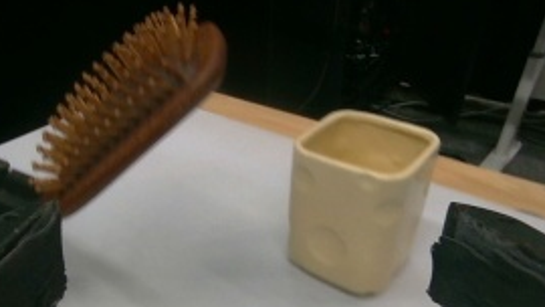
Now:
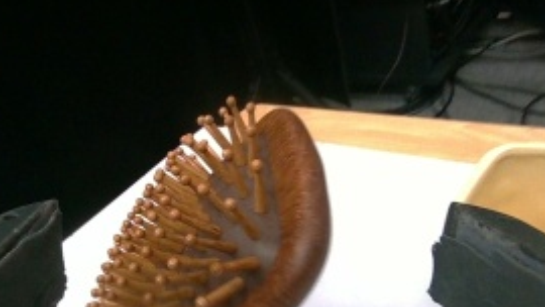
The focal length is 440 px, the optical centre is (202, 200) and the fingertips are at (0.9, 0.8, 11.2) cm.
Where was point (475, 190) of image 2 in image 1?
[313, 137]
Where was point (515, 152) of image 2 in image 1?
[348, 117]
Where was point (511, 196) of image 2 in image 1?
[344, 152]
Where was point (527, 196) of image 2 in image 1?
[354, 153]
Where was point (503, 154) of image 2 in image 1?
[340, 118]
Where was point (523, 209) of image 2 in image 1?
[350, 161]
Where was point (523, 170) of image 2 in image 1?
[353, 133]
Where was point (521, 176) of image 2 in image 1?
[352, 138]
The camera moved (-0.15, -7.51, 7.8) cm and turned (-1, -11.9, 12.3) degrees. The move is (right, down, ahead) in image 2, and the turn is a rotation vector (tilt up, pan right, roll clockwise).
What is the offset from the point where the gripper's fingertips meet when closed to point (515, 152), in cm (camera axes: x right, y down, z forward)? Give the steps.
In image 1: (348, 117)
Lens distortion: small
Corrected for the turn = (348, 117) rotated by (1, 11.9, -12.3) degrees = (434, 58)
Shift in y = 58 - 152 = -94 px
Pixels from centre = 58 - 200 = -142 px
Depth = (focal length * move down - pixels from centre * move ahead) / shift = (440 * (-7.51) - (-142) * 7.8) / (-94) = (-3304.4 - (-1107.6)) / (-94) = -2196.8 / (-94) = 23.4 cm
Right of the camera: about 16.9 cm
Down from the camera: about -2.6 cm
Offset = (right, down, depth) - fingertips = (16.9, -2.6, 23.4) - (0.9, 0.8, 11.2) = (16.0, -3.4, 12.2) cm
Between the fingers? no
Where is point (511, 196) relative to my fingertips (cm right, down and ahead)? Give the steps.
In image 1: (344, 152)
Lens distortion: small
Corrected for the turn = (344, 152) rotated by (1, 11.9, -12.3) degrees = (437, 97)
Shift in y = 97 - 196 = -99 px
Pixels from centre = 97 - 200 = -103 px
Depth = (focal length * move down - pixels from centre * move ahead) / shift = (440 * (-7.51) - (-103) * 7.8) / (-99) = (-3304.4 - (-803.4)) / (-99) = -2501 / (-99) = 25.3 cm
Right of the camera: about 18.0 cm
Down from the camera: about -0.2 cm
Offset = (right, down, depth) - fingertips = (18.0, -0.2, 25.3) - (0.9, 0.8, 11.2) = (17.1, -1.0, 14.1) cm
Between the fingers? no
